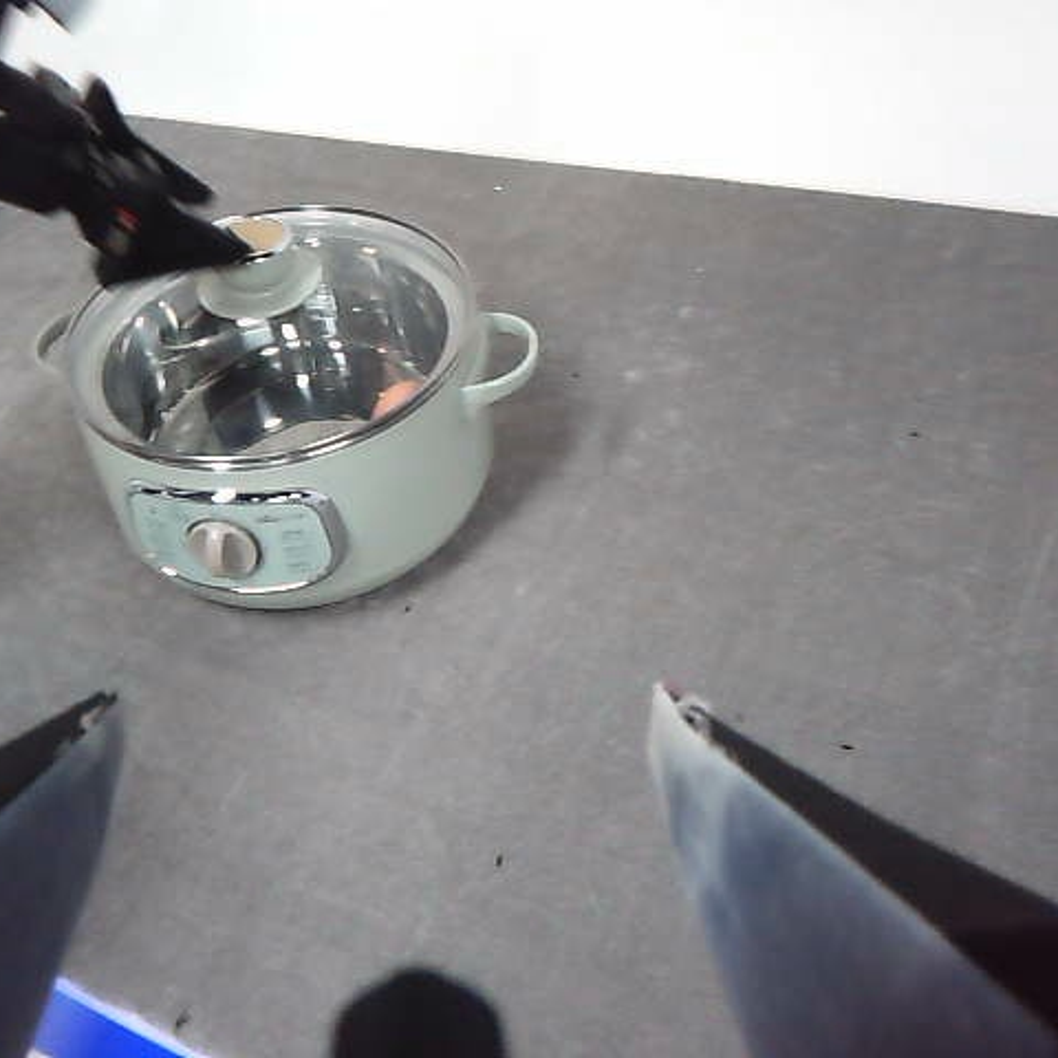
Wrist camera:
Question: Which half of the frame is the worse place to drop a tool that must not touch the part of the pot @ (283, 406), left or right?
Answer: Left

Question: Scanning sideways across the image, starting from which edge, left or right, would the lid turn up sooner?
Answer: Left

